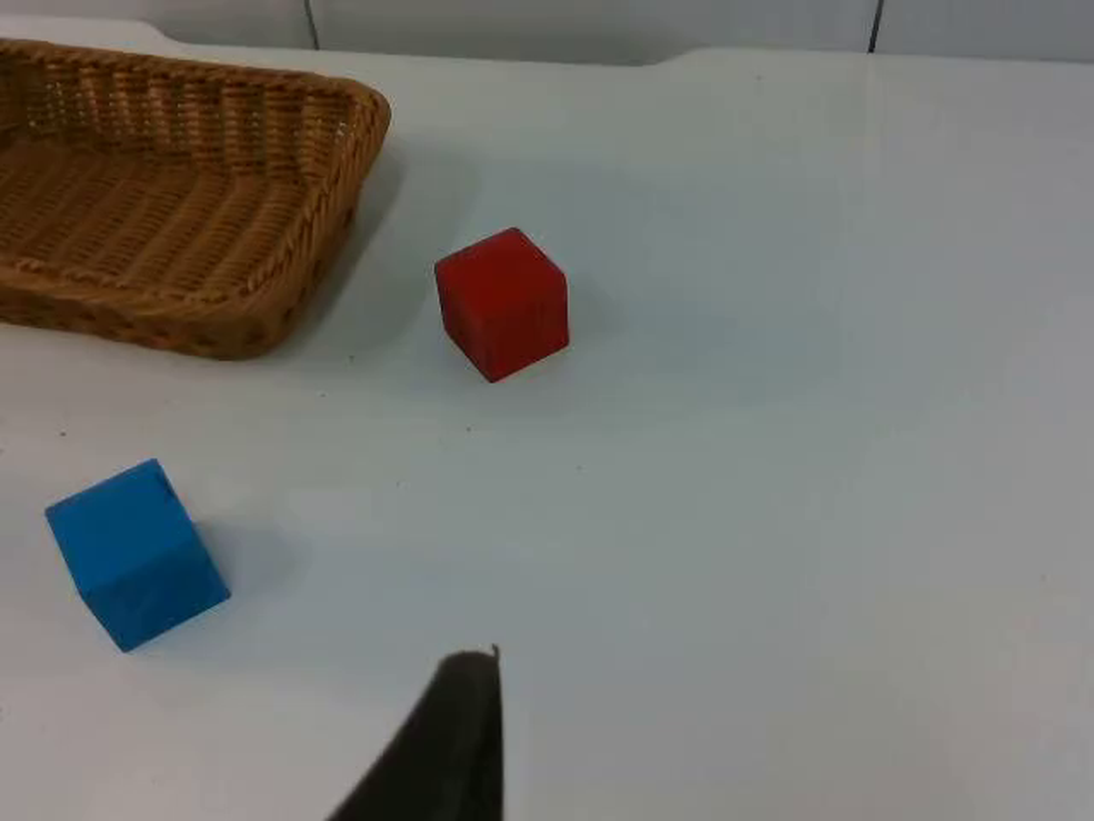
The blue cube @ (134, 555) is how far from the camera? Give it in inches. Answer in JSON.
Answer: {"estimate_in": 16.3}
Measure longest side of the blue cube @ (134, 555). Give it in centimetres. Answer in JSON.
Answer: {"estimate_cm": 6.7}
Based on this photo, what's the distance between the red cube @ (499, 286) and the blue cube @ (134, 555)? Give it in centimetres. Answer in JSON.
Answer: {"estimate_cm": 20.7}
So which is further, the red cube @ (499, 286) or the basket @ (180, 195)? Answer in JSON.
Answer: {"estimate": "basket"}
